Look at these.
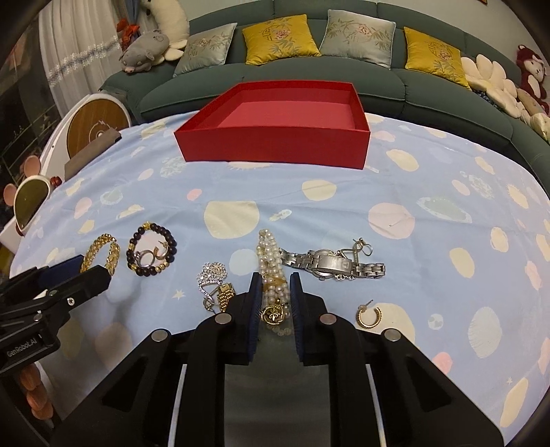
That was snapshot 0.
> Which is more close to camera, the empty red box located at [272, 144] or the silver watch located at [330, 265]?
The silver watch is closer.
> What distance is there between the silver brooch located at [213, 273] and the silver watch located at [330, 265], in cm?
It's about 8.9 cm.
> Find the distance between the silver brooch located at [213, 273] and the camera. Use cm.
I'd estimate 15.8 cm.
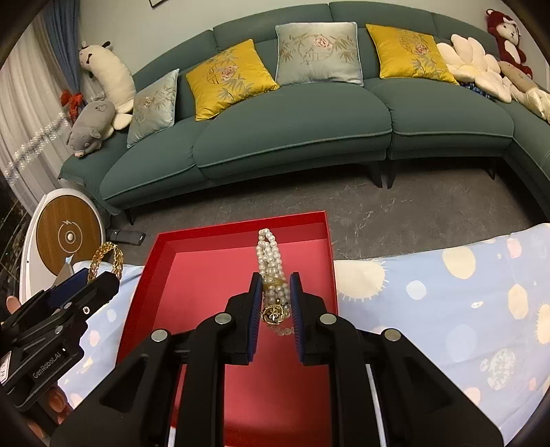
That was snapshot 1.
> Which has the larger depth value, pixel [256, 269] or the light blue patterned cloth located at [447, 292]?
Pixel [256, 269] lies farther out.
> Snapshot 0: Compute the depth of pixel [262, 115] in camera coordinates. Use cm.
I'd say 34.5 cm.
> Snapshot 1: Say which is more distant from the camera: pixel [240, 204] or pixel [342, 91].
Pixel [240, 204] is more distant.
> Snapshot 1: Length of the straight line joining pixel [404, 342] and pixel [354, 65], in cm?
102.5 cm
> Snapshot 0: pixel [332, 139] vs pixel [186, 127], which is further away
Pixel [186, 127] lies farther out.
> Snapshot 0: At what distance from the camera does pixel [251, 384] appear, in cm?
Depth: 10.3 cm.
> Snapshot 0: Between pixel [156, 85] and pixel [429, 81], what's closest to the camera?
Pixel [429, 81] is in front.
